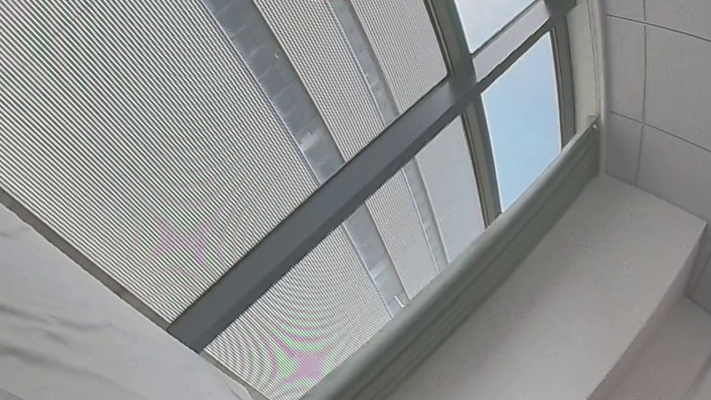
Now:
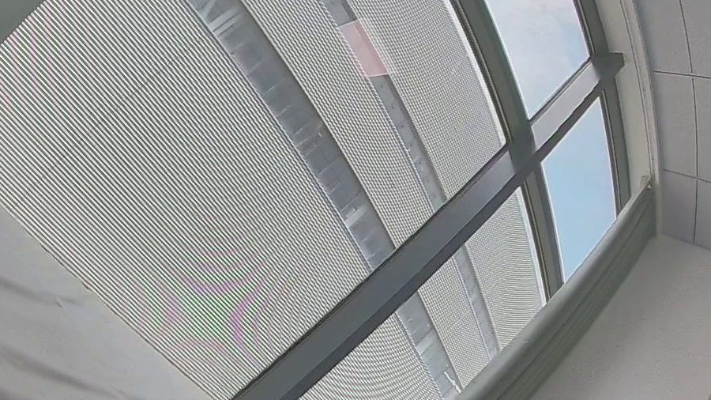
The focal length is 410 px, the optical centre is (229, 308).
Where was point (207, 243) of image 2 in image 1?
[148, 164]
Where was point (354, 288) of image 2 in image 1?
[301, 203]
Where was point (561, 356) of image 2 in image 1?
[506, 282]
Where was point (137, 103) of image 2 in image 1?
[73, 27]
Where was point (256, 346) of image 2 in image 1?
[201, 264]
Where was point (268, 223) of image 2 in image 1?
[210, 143]
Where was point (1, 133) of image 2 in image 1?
out of view
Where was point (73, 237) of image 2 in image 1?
[14, 164]
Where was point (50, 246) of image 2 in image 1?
out of view
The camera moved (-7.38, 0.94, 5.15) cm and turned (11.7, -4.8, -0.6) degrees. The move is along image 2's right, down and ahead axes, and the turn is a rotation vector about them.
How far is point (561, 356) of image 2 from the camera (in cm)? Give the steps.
In image 1: (506, 282)
Lens distortion: too large to triangulate
Depth by eye ≈ 184.9 cm
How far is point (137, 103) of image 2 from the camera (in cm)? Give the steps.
In image 1: (73, 27)
Lens distortion: too large to triangulate
Depth by eye ≈ 103.6 cm
